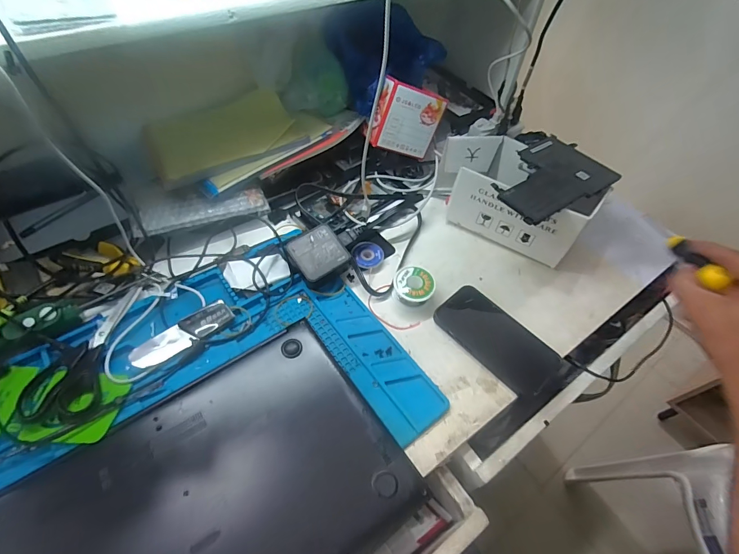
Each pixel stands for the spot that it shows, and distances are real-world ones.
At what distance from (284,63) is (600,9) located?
1.084 m

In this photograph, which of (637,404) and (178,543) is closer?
(178,543)

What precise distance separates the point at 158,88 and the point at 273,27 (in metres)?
0.170

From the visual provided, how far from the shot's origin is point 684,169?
3.888 ft

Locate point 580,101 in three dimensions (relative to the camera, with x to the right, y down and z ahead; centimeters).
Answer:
(73.1, -60.8, 131.0)

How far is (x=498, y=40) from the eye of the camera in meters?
0.714

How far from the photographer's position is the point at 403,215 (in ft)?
1.939

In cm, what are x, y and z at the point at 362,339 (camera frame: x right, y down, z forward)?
(-0.9, 7.6, 45.7)

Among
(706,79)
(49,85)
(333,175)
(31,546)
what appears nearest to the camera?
(31,546)

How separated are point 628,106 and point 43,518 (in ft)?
5.270

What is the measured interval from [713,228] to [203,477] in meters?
1.523

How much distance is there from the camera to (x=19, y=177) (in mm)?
499

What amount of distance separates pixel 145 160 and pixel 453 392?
1.640ft

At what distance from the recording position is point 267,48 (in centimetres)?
51.3

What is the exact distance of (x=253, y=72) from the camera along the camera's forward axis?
1.720 ft

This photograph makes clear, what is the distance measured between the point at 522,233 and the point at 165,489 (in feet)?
1.663

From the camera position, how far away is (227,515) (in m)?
0.326

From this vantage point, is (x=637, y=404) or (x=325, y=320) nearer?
(x=325, y=320)

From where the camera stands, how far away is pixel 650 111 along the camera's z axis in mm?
1171

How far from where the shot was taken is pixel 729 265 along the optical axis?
0.354 metres

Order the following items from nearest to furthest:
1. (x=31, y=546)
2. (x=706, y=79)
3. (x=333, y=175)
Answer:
(x=31, y=546)
(x=333, y=175)
(x=706, y=79)

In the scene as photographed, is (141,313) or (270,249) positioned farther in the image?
(270,249)

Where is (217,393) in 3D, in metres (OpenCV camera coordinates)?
(-0.157, 0.120, 0.391)
